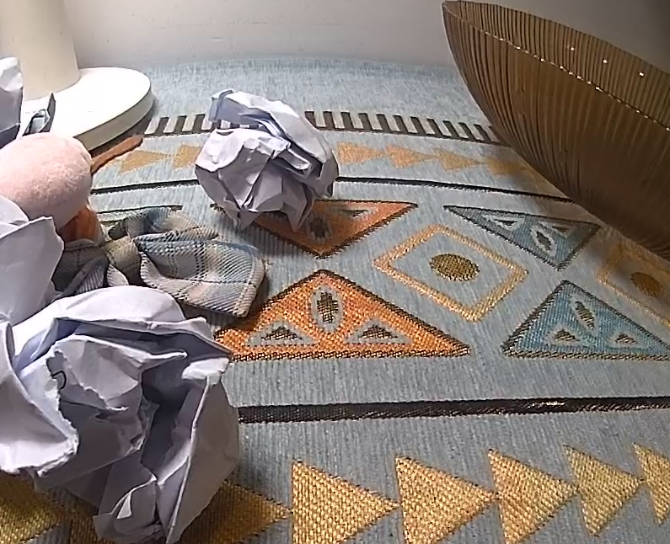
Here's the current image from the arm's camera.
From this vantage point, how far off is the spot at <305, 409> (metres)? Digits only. 0.132
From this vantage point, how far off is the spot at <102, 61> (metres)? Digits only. 0.333
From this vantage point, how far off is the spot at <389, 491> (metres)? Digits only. 0.115
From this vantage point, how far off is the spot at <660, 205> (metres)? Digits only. 0.167
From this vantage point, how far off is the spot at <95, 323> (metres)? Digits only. 0.089
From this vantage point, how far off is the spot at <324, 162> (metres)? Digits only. 0.177
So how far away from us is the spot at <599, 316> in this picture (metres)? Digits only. 0.178
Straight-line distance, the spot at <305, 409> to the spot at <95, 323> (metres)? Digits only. 0.062
